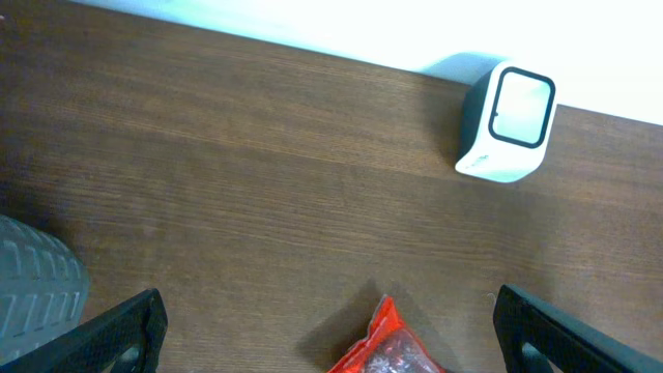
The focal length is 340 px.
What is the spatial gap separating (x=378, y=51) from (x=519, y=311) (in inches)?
16.27

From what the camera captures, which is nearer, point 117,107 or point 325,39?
point 117,107

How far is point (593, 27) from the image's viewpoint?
0.366 metres

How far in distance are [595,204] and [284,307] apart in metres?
0.442

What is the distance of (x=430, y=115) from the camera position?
450mm

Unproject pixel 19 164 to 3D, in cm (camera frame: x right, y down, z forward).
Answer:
(-32.3, -2.4, 34.2)

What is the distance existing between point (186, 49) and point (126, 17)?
8.2cm

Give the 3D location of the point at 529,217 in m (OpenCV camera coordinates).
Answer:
(0.257, 0.039, 0.438)

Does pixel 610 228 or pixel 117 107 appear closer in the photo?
pixel 117 107

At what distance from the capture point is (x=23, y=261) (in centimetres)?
22.4

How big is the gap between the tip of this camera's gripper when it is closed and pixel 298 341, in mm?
283

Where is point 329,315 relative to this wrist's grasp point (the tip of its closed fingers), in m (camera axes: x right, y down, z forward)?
(-0.003, 0.103, 0.264)

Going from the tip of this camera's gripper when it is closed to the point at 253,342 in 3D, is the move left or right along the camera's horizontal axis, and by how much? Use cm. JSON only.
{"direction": "left", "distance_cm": 8.0}

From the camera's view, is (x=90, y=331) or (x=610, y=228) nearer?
(x=90, y=331)

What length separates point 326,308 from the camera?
36.1cm

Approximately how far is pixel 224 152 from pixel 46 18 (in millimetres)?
262

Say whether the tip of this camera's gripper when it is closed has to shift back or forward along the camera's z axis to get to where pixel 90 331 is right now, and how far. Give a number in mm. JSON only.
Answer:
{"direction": "back", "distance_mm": 25}

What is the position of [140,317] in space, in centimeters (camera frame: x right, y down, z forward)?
(-4.9, 3.3, 8.4)

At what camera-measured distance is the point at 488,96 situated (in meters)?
0.385

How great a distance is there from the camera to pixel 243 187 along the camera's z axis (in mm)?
379

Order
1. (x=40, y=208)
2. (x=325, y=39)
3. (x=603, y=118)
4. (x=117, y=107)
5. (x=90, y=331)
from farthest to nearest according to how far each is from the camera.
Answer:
1. (x=603, y=118)
2. (x=325, y=39)
3. (x=117, y=107)
4. (x=40, y=208)
5. (x=90, y=331)

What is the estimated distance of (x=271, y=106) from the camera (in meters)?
0.411

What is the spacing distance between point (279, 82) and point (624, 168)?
1.679 feet

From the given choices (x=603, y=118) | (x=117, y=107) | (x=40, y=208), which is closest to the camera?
(x=40, y=208)

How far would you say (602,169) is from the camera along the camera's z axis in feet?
1.580

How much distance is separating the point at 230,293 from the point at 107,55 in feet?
1.021

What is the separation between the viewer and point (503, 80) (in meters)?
0.383
